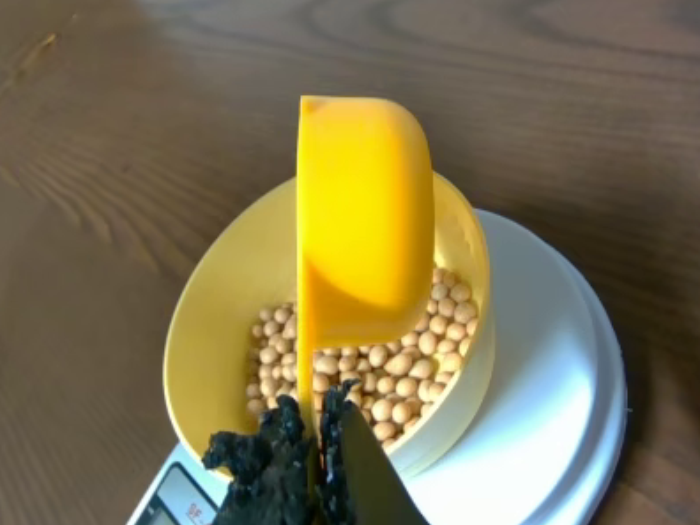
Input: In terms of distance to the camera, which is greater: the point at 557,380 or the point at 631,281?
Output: The point at 631,281
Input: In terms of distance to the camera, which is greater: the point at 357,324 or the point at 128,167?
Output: The point at 128,167
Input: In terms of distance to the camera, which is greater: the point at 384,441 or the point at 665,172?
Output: The point at 665,172
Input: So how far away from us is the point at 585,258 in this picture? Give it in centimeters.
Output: Approx. 24.6 cm
